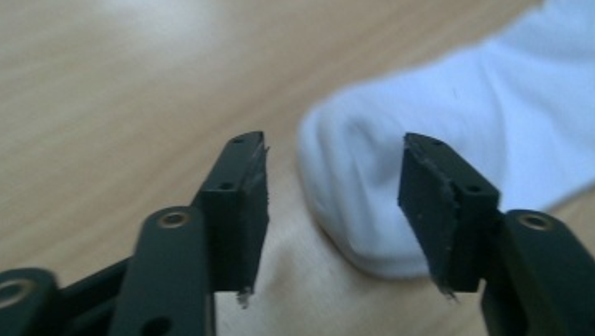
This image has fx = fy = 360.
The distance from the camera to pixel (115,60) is 7.6 in.
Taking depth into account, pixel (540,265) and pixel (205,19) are 7.8 in apart.
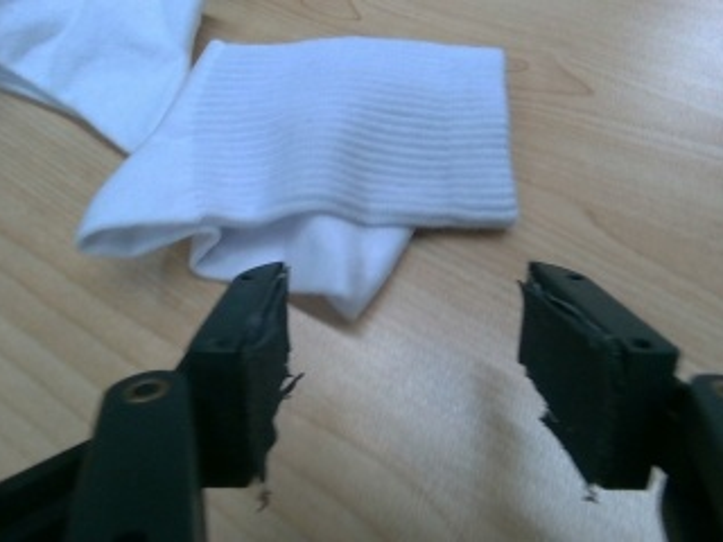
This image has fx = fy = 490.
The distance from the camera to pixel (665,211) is 6.0 in.
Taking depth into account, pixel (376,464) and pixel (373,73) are 4.6 in apart.
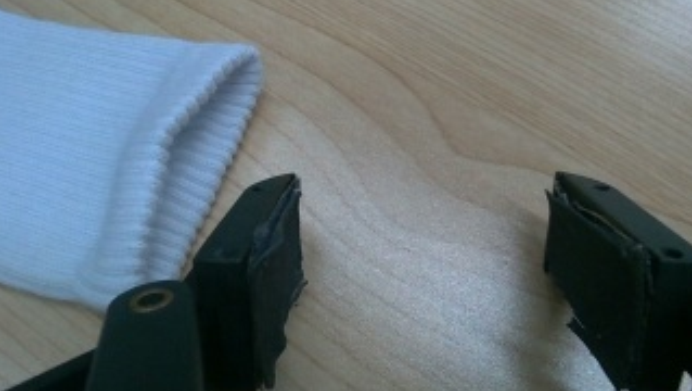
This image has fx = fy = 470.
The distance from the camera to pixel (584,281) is 3.0 in.
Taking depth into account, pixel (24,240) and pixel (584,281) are 4.7 in apart.
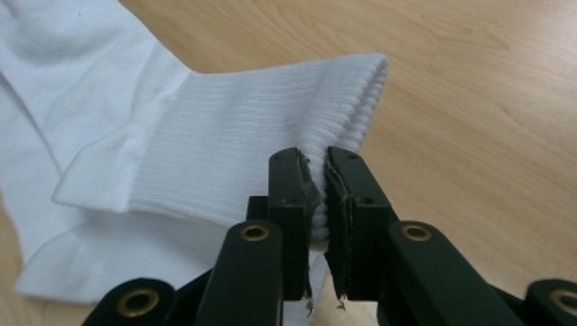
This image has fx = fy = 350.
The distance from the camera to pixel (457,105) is 8.1 in.
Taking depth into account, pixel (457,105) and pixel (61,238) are 9.2 in apart.
